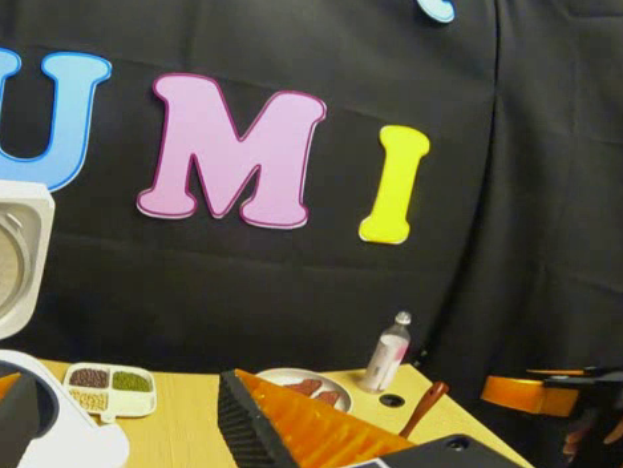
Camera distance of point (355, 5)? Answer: 835 mm.
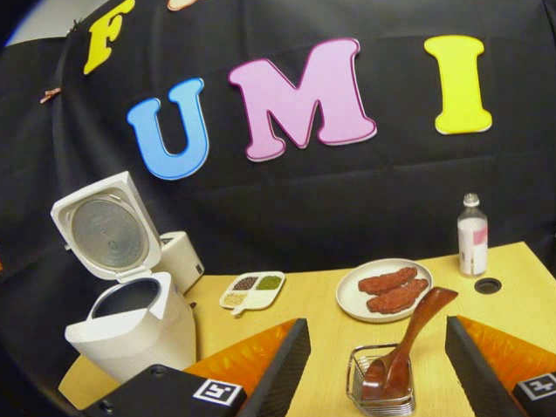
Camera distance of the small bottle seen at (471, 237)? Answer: 407 mm.
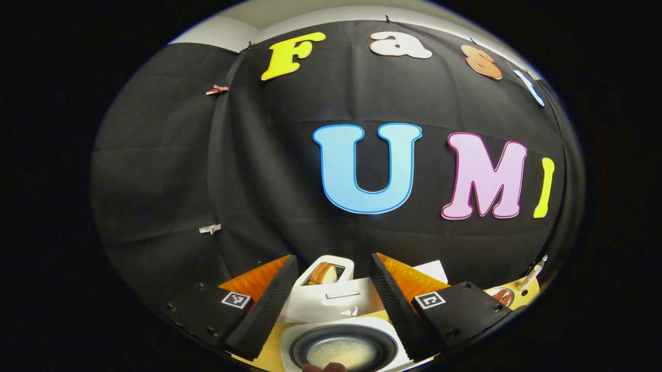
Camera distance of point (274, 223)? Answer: 586 mm.
